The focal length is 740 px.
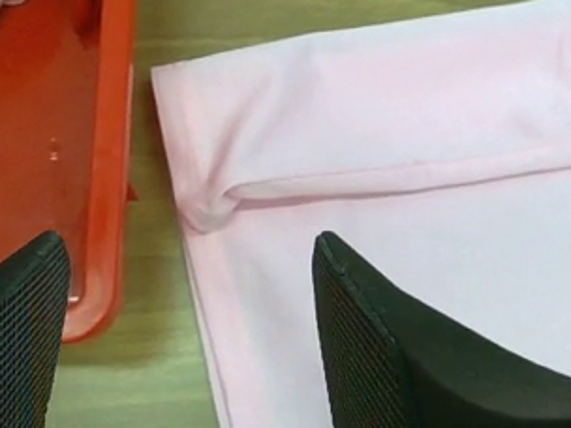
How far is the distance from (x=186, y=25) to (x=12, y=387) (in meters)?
0.32

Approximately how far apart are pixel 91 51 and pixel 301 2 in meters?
0.12

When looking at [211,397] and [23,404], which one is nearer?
[23,404]

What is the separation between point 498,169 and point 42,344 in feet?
0.95

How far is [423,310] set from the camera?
0.343 ft

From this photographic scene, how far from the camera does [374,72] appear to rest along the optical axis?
0.39m

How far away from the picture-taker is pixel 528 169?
0.37 metres

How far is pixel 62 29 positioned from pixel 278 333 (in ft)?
0.66

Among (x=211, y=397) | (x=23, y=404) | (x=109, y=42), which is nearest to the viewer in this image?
(x=23, y=404)

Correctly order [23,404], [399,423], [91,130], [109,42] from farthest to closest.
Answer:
[91,130]
[109,42]
[23,404]
[399,423]

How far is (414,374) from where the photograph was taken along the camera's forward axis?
8.1 centimetres

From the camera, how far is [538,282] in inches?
14.09

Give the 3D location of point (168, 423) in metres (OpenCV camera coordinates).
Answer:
(-0.055, 0.096, 0.344)

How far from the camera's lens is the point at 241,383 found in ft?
1.14

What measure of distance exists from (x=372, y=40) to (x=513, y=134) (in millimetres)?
86

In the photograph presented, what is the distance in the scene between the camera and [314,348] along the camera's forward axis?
13.80 inches

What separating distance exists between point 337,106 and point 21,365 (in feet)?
0.95

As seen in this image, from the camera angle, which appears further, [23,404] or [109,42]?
[109,42]

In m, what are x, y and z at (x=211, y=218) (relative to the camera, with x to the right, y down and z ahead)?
(-0.037, 0.002, 0.362)

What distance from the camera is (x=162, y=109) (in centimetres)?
35.9

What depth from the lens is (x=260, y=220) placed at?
1.204ft

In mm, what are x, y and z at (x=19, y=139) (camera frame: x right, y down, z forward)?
(-140, -39, 375)

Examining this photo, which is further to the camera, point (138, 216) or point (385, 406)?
point (138, 216)
